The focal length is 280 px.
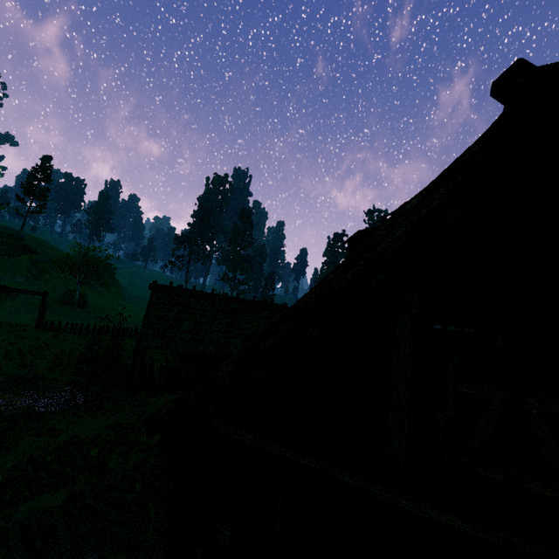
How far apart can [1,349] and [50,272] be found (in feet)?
121

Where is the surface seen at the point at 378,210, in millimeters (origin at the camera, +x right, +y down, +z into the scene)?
(25781, -17831, 72688)

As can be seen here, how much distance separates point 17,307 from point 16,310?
5.84 ft

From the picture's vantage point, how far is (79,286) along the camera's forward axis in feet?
139

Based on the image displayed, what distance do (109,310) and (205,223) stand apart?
33827 mm

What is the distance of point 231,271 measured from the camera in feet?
253

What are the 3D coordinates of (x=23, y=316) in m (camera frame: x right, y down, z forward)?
(-30.61, 4.43, 33.38)

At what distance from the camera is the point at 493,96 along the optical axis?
294cm

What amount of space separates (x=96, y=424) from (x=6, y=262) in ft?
170

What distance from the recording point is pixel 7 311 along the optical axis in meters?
34.8

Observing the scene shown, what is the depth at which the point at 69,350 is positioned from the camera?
84.5ft

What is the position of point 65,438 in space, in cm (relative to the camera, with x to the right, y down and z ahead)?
(-806, 599, 1050)

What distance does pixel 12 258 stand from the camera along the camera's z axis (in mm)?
47812

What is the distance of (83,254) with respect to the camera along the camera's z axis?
41.2 m

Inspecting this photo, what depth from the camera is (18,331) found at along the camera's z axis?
25234 mm

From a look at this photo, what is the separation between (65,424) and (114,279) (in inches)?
2384

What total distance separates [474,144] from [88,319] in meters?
47.1

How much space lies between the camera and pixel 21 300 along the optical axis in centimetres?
3997
